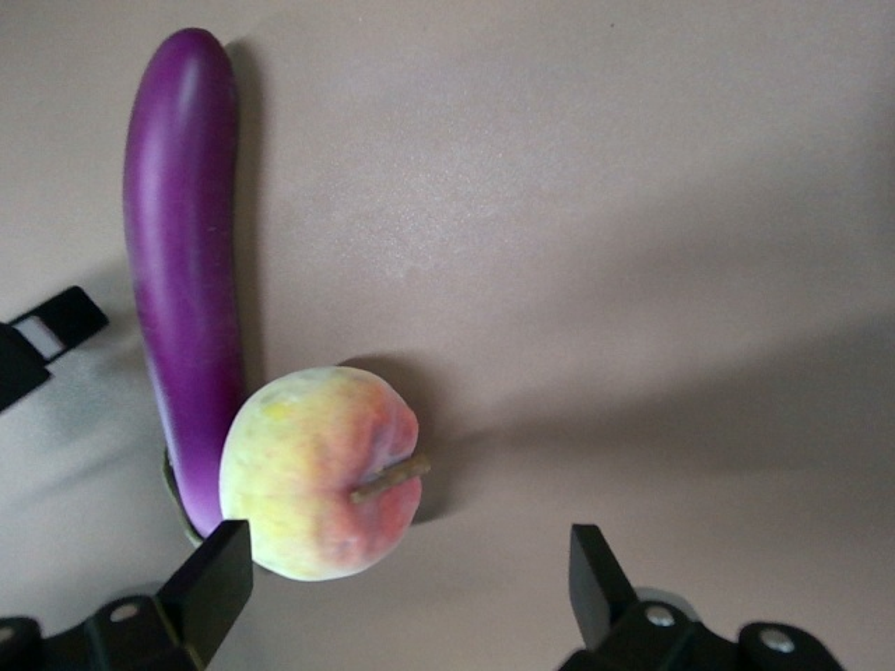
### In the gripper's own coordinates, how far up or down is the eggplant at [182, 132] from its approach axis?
Up by 13 centimeters

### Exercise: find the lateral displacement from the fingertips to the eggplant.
Left by 9 centimeters

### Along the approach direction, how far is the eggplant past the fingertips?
6 centimeters

